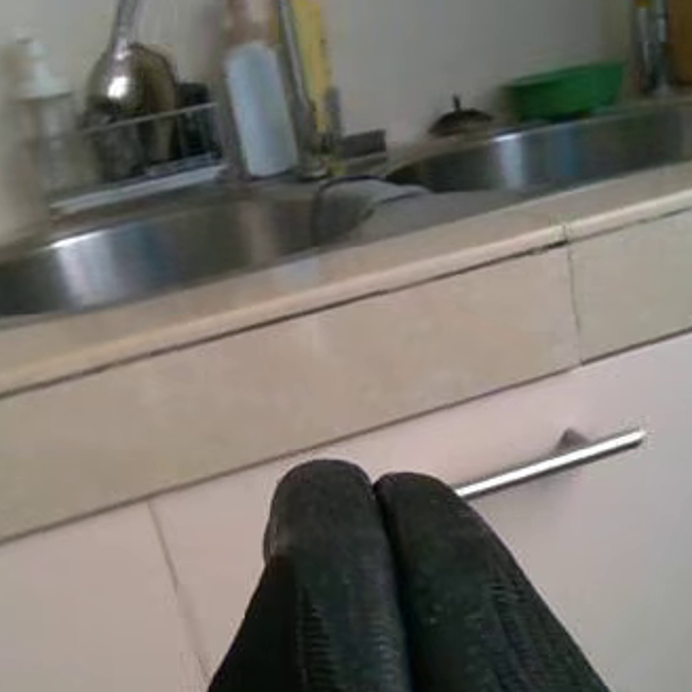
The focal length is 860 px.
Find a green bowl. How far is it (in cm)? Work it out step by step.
Location: (568, 91)
Edge pixels: (503, 106), (623, 82)
Size in pixels = √((623 - 503)² + (106 - 82)²) = 122 px
True size ≈ 12.7 cm
Distance = focal length × true size / size in pixels = 860 × 12.7 / 122 = 89.5 cm
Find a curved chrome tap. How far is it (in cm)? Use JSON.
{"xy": [129, 1], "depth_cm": 66.8}
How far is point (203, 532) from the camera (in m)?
0.439
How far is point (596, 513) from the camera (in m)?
0.512
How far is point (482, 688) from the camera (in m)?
0.062
